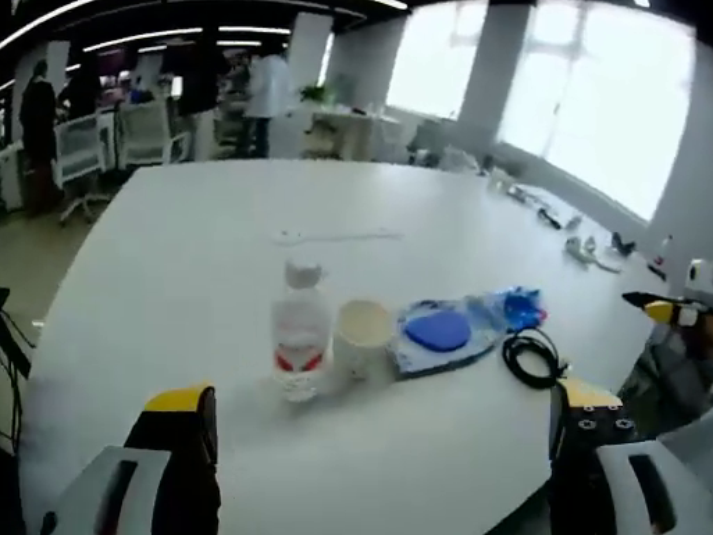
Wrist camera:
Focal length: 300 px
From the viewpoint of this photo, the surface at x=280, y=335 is 9.4 inches away.
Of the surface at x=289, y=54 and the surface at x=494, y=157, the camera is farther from the surface at x=289, y=54.
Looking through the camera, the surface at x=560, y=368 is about 14.7 inches away.
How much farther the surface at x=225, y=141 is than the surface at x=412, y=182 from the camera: 55.0 inches.
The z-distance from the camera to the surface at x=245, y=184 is 31.0 inches.
